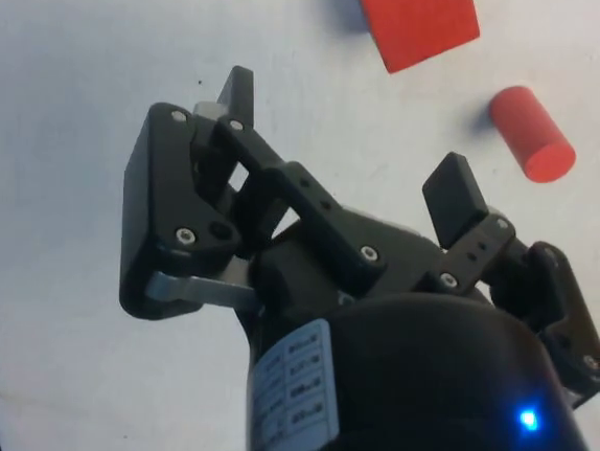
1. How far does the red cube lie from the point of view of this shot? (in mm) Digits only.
305
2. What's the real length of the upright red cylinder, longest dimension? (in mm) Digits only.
67
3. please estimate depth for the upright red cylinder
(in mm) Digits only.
370
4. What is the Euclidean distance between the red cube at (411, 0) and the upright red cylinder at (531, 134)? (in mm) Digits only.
120
